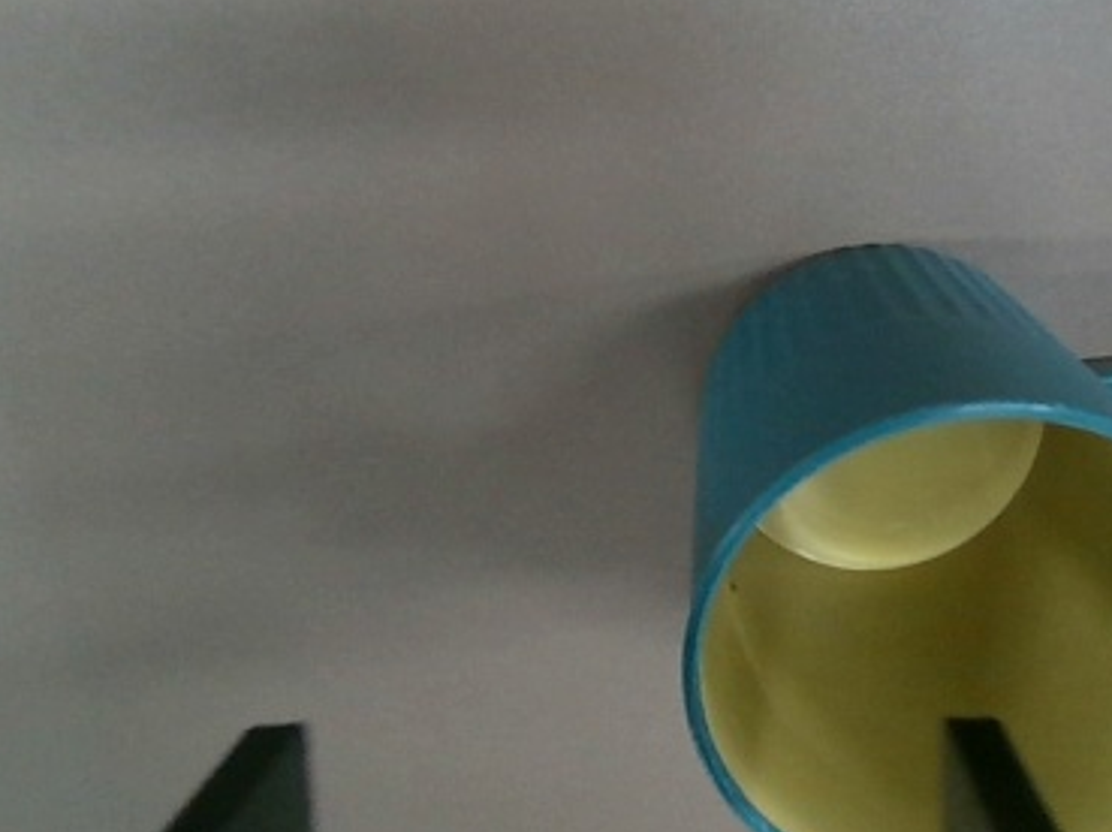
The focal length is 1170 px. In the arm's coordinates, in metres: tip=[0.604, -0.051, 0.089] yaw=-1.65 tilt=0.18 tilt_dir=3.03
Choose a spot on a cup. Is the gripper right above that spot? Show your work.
Cup: at (959, 523)
Going straight down, the gripper lands at: (651, 486)
Error right in the picture ~ 0.066 m
Error up in the picture ~ -0.009 m
Picture right, in the arm's axes = (cos(yaw), sin(yaw)) = (cos(-1.65), sin(-1.65)) = (-0.079, -0.997)
Picture up, in the arm's axes = (-sin(yaw), cos(yaw)) = (0.997, -0.079)
Move = error right * picture right + error up * picture up = 0.066 * (-0.079, -0.997) + (-0.009) * (0.997, -0.079) = (-0.014, -0.065) m
Goal = tip + move = (0.604, -0.051) + (-0.014, -0.065) = (0.590, -0.116) m
Length of the move = sqrt((-0.014)**2 + (-0.065)**2) = 0.066 m
Lined up (within 0.02 m)? 0.066 >= 0.02, so no
